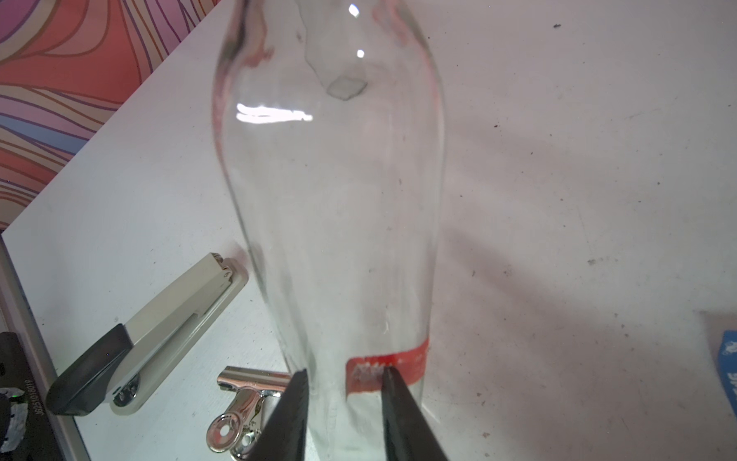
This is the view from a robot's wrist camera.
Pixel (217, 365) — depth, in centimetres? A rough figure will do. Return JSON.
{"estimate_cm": 23}
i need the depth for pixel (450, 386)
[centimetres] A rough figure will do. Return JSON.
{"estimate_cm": 20}
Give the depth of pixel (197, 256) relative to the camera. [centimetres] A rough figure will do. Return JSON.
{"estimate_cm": 28}
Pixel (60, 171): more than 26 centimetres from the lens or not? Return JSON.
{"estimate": true}
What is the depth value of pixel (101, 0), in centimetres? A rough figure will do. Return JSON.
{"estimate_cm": 37}
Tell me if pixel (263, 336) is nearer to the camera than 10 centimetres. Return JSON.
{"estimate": false}
